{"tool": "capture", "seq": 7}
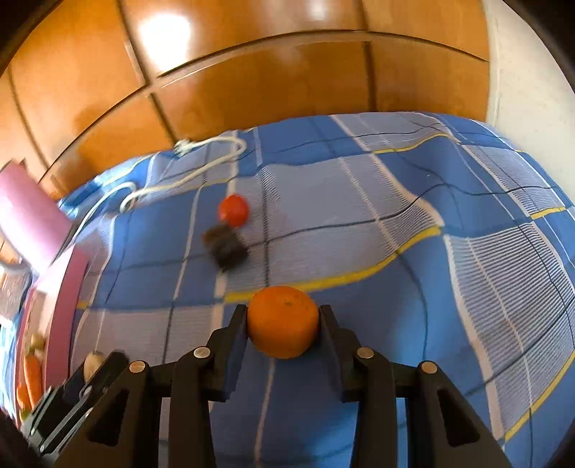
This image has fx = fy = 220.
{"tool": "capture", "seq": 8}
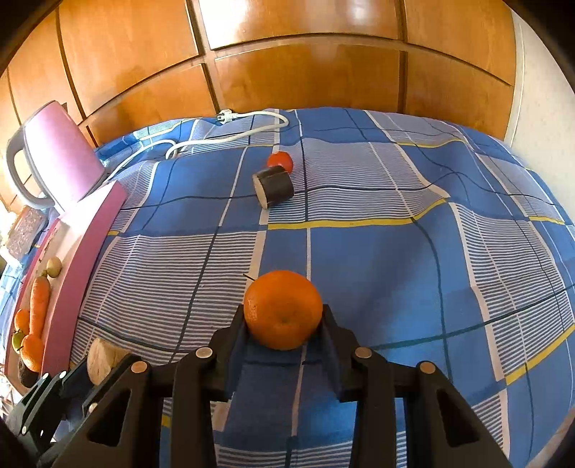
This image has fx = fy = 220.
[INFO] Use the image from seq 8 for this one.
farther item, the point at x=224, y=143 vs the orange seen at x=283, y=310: the point at x=224, y=143
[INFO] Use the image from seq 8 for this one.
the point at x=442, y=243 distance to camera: 13 centimeters
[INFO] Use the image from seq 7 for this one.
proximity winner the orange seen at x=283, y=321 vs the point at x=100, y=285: the orange seen at x=283, y=321
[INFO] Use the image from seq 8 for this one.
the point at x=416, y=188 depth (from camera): 19 centimeters
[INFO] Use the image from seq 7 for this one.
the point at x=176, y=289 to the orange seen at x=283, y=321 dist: 11 centimeters
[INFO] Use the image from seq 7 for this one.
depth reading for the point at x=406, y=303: 11 centimeters
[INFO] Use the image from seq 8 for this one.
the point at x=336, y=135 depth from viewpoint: 28 centimeters
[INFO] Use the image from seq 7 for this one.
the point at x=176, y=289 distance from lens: 17 centimeters
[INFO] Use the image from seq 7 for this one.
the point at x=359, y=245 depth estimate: 16 centimeters
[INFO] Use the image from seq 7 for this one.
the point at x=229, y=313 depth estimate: 14 centimeters
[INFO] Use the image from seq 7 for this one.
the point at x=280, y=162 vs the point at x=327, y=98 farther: the point at x=327, y=98
